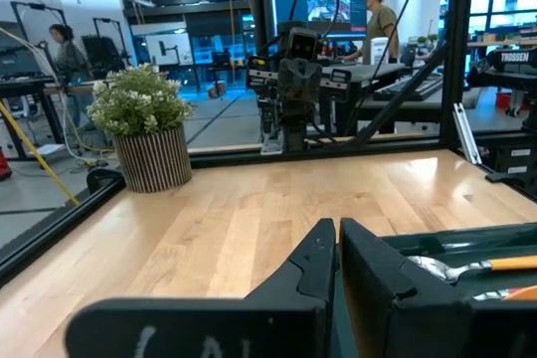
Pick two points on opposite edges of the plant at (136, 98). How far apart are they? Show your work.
Real span ~ 12.3 cm
Opposite edges: (129, 68), (145, 133)
Apparent span = sqrt((145 - 129)**2 + (133 - 68)**2) = 67 px
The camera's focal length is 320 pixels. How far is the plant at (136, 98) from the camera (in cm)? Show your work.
Distance from the camera = focal length * real span / apparent span = 320 * 12.3 / 67 = 58.7 cm
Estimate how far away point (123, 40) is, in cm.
445.4
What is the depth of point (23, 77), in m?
3.554
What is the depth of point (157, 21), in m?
4.500
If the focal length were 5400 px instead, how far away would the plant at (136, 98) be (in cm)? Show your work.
Distance from the camera = focal length * real span / apparent span = 5400 * 12.3 / 67 = 991.3 cm
